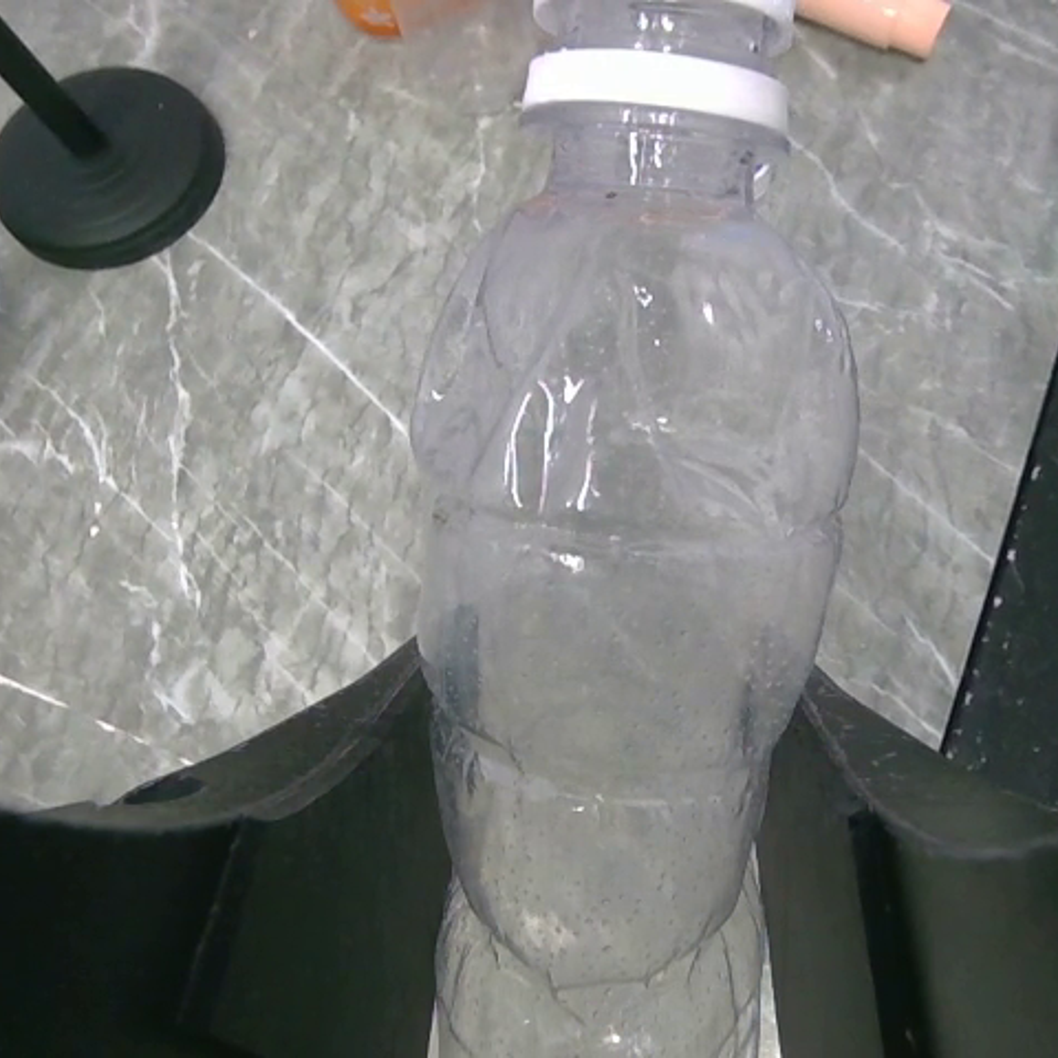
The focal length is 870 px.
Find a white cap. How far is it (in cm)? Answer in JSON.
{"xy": [578, 76], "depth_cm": 9.0}
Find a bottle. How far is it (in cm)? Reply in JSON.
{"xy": [633, 430], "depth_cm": 8.2}
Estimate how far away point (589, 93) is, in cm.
9.0
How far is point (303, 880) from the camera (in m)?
0.069
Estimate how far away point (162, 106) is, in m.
0.416
